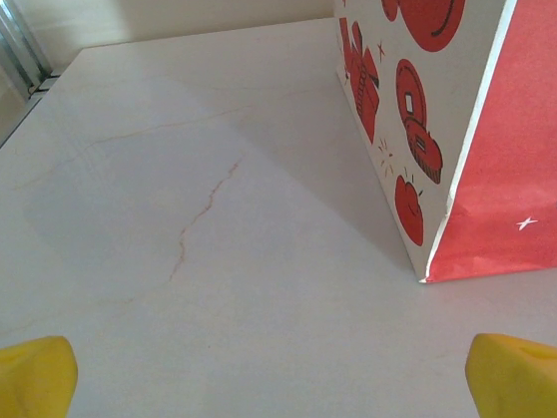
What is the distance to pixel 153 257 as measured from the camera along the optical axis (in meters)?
0.213

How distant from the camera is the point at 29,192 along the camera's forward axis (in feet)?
0.872

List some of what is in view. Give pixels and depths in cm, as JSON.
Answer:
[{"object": "red bag", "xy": [502, 141], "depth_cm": 12.2}]

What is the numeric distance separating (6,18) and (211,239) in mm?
378

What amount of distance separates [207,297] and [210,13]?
33.5 centimetres

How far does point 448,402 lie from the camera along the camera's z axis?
14.8 centimetres

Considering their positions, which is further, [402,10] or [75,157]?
[75,157]

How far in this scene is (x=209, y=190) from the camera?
0.804 ft

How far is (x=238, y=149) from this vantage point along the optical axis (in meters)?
0.270

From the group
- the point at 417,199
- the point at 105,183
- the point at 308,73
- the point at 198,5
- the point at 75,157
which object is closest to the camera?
the point at 417,199

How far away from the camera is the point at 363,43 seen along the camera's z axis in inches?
8.20

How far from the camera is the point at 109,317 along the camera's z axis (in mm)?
190

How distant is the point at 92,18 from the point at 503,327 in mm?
463

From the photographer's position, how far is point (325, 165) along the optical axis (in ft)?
0.812

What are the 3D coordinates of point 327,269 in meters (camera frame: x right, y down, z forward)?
(0.024, 0.030, 0.195)

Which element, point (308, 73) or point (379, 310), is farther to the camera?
point (308, 73)

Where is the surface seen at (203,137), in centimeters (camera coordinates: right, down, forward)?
(-5.5, -5.2, 28.5)

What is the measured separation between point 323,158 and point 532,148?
0.456ft
